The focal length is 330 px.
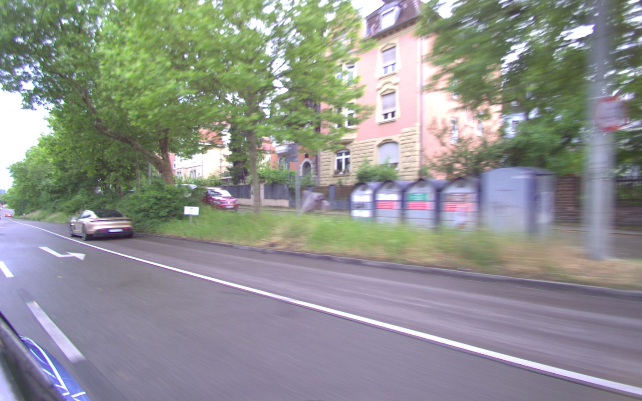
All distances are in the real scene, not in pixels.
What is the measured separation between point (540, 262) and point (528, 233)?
2.83ft

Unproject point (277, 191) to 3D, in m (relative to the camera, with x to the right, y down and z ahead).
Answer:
(-3.30, -0.63, 28.28)

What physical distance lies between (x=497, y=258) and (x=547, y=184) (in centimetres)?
267

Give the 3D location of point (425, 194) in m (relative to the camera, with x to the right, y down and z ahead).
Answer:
(2.96, -0.12, 9.03)

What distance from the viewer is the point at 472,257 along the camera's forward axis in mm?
6520

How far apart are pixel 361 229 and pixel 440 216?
6.80 feet

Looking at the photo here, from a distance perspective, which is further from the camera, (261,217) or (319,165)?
(319,165)

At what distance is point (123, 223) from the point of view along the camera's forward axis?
1446cm

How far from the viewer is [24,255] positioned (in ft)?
34.1

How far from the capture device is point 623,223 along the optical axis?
11914 mm

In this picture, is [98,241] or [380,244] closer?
[380,244]

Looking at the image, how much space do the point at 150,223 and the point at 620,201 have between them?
20.0m

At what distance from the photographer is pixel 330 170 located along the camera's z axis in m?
27.4

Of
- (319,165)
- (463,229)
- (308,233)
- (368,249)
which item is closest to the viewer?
(463,229)

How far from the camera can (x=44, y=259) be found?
9746 mm

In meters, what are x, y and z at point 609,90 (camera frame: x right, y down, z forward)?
(4.69, -1.69, 5.34)

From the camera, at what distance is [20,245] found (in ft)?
44.6

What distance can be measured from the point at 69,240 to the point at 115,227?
3.08 m

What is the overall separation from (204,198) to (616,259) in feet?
55.8

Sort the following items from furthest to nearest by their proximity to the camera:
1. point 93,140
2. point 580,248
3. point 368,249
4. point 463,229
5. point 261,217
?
point 93,140
point 261,217
point 368,249
point 463,229
point 580,248

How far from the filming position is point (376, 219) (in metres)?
10.1

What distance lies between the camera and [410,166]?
855 inches

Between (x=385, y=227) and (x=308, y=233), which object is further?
(x=308, y=233)
